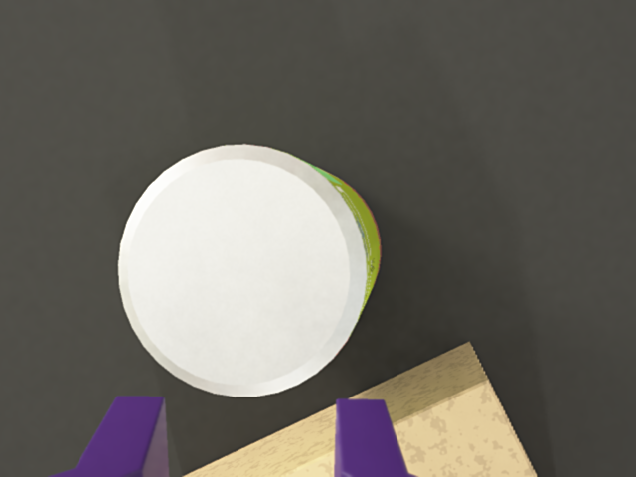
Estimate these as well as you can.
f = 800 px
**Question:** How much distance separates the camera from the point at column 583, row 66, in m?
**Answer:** Roughly 0.311 m from the viewpoint.

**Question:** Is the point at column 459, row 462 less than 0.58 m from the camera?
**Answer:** yes

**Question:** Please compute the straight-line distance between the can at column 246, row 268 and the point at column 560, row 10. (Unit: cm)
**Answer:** 18.3 cm or so.

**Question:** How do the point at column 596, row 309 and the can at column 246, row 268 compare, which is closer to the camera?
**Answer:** Pretty sure it's the can at column 246, row 268.

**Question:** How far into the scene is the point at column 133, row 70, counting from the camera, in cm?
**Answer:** Looks like 33.1 cm.

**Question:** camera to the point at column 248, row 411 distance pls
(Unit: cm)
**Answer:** I'd say 33.0 cm.

